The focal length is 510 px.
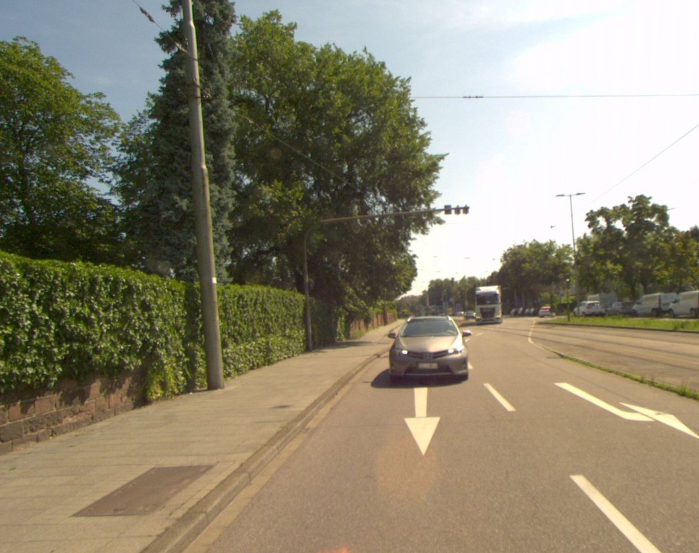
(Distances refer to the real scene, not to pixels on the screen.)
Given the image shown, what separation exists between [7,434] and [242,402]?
400cm

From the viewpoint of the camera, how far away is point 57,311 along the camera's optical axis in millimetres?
7025

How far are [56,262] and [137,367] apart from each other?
16395 mm

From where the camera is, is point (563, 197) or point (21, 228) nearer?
point (21, 228)

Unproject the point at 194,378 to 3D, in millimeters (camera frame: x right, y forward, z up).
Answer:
(-3123, 11067, -2165)

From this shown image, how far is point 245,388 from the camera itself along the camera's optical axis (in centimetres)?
1191

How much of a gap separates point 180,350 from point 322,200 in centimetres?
1656

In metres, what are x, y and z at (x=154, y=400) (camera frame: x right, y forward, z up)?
(-3.36, 9.46, -2.21)

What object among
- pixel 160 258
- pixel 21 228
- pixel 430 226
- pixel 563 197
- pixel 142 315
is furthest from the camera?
pixel 563 197

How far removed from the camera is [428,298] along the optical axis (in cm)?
5820

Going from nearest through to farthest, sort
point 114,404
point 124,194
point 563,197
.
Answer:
1. point 114,404
2. point 124,194
3. point 563,197

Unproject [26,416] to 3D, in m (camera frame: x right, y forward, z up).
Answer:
(-3.92, 6.83, -1.75)

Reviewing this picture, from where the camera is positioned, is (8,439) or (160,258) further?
(160,258)

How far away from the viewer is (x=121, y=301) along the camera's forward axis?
834cm

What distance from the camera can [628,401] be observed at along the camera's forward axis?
26.8ft

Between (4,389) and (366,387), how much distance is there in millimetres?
6856

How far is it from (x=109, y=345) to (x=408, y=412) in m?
4.70

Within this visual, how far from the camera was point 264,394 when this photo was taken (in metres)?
10.8

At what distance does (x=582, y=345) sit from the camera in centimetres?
1914

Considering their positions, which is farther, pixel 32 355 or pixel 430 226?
pixel 430 226

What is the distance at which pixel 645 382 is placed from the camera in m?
9.46

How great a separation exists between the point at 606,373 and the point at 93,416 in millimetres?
10433

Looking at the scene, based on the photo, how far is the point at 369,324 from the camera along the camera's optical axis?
49119 mm
